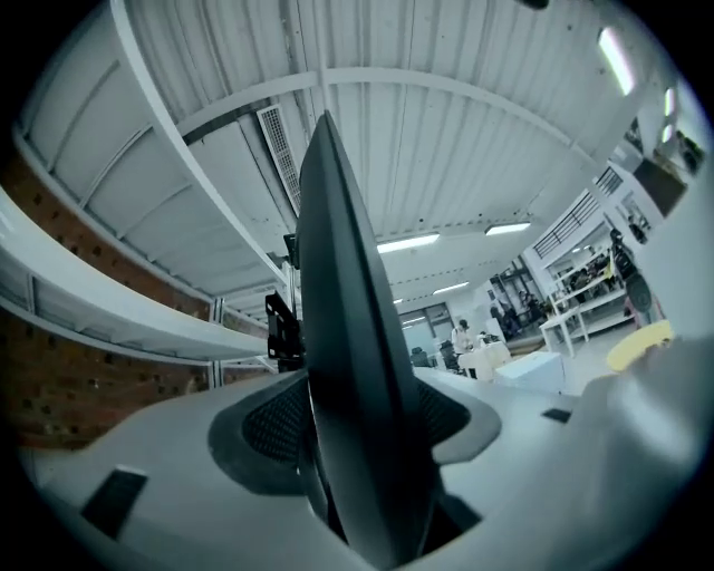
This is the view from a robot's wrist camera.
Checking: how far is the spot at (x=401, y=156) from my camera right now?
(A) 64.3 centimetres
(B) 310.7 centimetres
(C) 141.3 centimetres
C
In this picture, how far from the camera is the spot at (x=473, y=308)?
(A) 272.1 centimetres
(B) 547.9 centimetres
B
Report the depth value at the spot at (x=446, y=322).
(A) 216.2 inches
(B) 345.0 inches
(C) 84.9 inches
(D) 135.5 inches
A
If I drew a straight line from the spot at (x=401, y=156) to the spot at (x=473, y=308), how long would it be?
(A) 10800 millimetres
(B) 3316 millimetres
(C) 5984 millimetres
C
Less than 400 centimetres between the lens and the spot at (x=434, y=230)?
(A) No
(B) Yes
B
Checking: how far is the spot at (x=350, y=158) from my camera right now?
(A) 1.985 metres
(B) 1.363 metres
B
